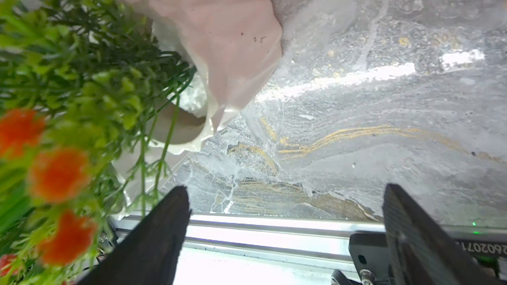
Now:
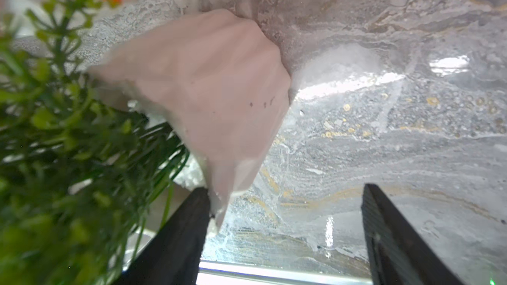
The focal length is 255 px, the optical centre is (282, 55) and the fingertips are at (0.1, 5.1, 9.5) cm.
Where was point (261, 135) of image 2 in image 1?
[253, 63]
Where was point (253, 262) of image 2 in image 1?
[257, 212]
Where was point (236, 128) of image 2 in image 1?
[228, 48]
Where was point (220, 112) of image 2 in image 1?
[214, 33]
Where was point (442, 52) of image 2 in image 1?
out of view
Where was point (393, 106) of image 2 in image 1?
[371, 49]
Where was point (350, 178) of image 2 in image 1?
[337, 121]
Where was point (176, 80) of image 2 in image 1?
[180, 6]
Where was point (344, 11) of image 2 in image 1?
out of view
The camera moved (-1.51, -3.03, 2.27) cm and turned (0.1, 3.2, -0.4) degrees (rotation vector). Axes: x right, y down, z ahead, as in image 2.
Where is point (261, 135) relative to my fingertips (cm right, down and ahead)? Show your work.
Same point in image 1: (253, 63)
Lens distortion: small
With the camera's turn undone = (253, 63) rotated by (-0.1, -3.2, 0.4) degrees = (238, 63)
Parallax in y = 63 − 135 = -72 px
Pixels from centre = 63 − 55 = 8 px
Depth = (focal length × move down − pixels from centre × move ahead) ÷ parallax = (255 × (-3.03) − 8 × 2.27) ÷ (-72) = (-772.65 − 18.16) ÷ (-72) = -790.81 ÷ (-72) = 11.0 cm
Right of the camera ≈ -0.9 cm
Down from the camera ≈ 3.2 cm
Offset = (right, down, depth) − fingertips = (-0.9, 3.2, 11.0) − (0.1, 5.1, 9.5) = (-1.0, -1.9, 1.5) cm
Between the fingers? no
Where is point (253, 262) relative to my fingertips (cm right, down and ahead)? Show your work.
Same point in image 1: (257, 212)
Lens distortion: small
With the camera's turn undone = (257, 212) rotated by (-0.1, -3.2, 0.4) degrees = (241, 214)
Parallax in y = 214 − 262 = -48 px
Pixels from centre = 214 − 55 = 159 px
Depth = (focal length × move down − pixels from centre × move ahead) ÷ parallax = (255 × (-3.03) − 159 × 2.27) ÷ (-48) = (-772.65 − 360.93) ÷ (-48) = -1133.58 ÷ (-48) = 23.6 cm
Right of the camera ≈ -2.6 cm
Down from the camera ≈ 17.9 cm
Offset = (right, down, depth) − fingertips = (-2.6, 17.9, 23.6) − (0.1, 5.1, 9.5) = (-2.7, 12.8, 14.1) cm
Between the fingers? no
